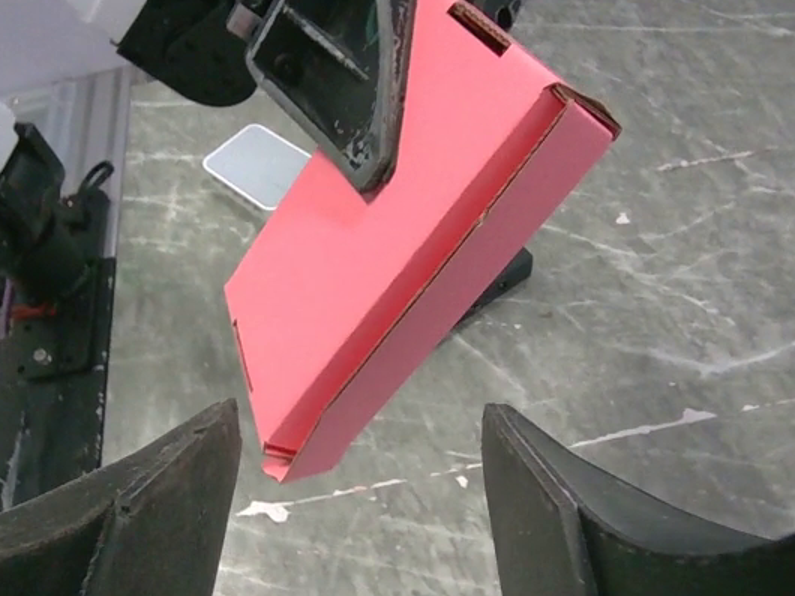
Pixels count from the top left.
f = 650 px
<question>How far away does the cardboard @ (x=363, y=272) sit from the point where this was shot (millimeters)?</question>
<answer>175</answer>
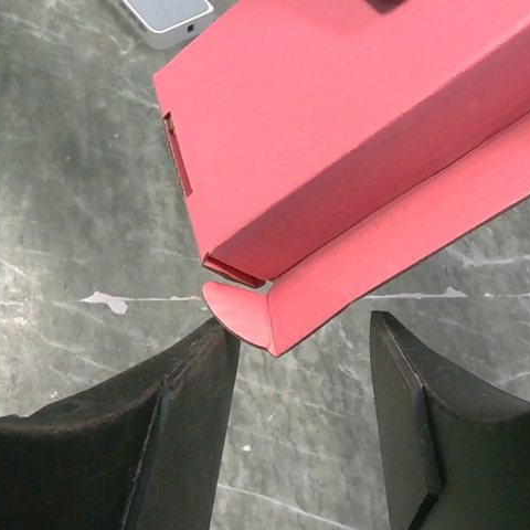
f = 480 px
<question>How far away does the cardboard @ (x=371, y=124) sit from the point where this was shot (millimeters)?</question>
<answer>110</answer>
